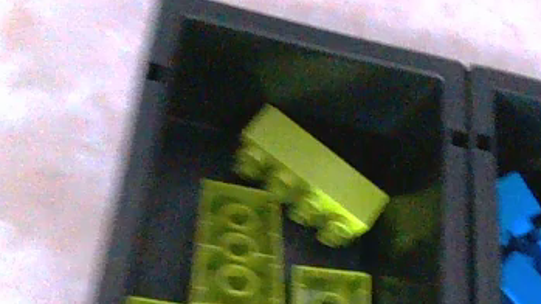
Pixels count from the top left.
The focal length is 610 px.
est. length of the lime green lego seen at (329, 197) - 66 mm
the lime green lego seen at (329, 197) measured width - 29 mm
